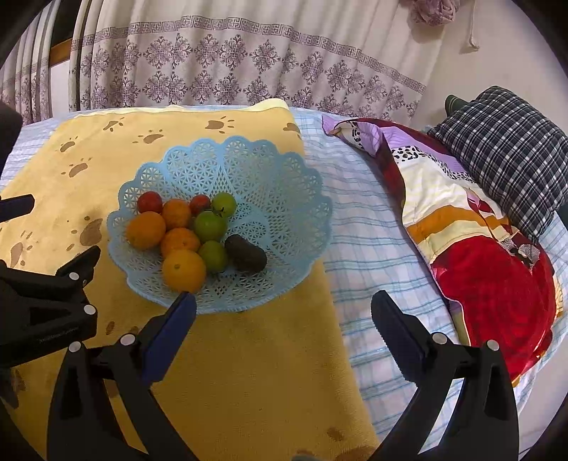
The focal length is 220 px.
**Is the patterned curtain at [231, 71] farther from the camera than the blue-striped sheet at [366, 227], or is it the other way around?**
patterned curtain

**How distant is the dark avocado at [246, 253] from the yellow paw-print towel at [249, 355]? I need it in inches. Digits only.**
3.2

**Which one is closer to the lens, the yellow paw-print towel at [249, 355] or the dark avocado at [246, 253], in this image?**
yellow paw-print towel

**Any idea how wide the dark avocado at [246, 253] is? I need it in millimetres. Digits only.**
24

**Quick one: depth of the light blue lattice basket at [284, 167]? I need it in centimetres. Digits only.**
24.5

